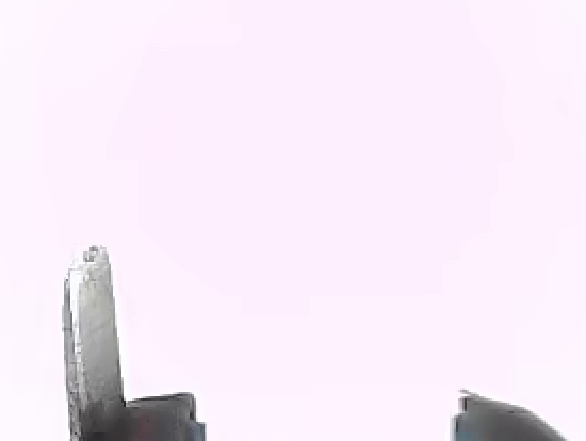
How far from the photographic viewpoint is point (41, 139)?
284 mm

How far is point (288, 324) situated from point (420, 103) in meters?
0.066

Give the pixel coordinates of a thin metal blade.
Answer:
(92,341)

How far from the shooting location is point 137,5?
283 mm

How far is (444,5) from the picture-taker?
13.84 inches

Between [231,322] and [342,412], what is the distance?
73 millimetres

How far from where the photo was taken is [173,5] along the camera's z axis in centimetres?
29.0

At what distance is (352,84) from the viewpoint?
0.343 m

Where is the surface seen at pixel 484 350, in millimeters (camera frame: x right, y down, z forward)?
(60, 41, 460)

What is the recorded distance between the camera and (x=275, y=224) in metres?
0.352

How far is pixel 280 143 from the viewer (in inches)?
13.25

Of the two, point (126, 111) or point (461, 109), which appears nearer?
point (126, 111)

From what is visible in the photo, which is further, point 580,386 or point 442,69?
point 580,386

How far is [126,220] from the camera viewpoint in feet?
1.031

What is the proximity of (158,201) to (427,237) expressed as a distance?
0.351ft

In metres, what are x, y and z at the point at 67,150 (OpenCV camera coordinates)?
(-0.045, -0.014, 0.291)

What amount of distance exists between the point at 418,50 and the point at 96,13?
103 mm

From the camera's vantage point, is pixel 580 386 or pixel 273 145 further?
pixel 580 386
